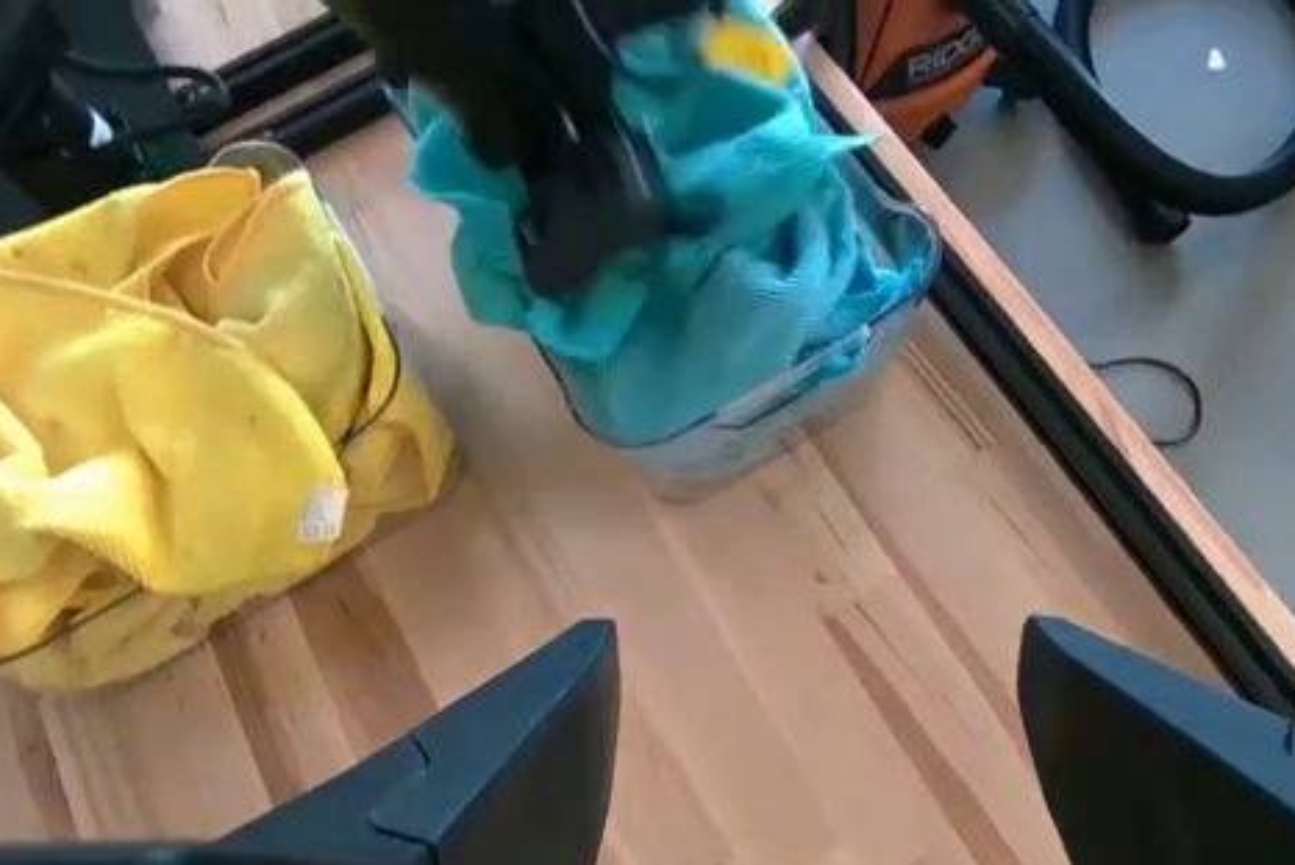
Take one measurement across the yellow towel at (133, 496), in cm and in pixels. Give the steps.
Physical size ~ 19.9 cm
Endpoints: (38, 227), (185, 644)
Size in the image = sqrt((185 - 38)**2 + (644 - 227)**2) = 442 px
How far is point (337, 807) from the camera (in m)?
0.061
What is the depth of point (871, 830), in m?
0.400
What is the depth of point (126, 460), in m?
0.364
